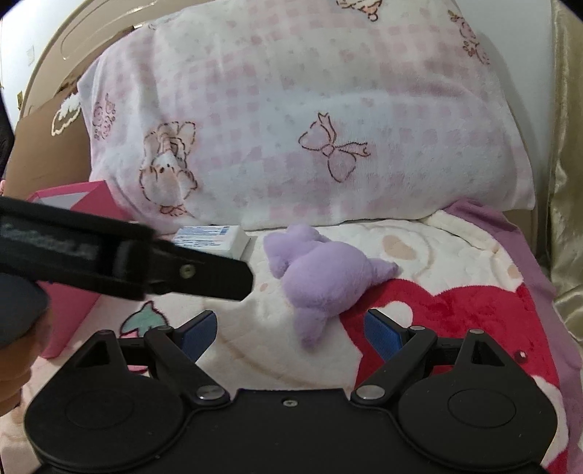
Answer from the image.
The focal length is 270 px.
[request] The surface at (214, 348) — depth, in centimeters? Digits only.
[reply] 20.1
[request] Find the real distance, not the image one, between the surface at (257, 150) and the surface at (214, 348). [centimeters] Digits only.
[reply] 20.6
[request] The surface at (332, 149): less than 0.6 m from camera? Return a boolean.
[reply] True
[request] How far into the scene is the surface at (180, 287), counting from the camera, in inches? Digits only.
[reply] 3.8
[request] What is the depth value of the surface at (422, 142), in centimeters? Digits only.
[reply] 23.6
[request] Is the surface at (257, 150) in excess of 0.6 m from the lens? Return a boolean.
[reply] False
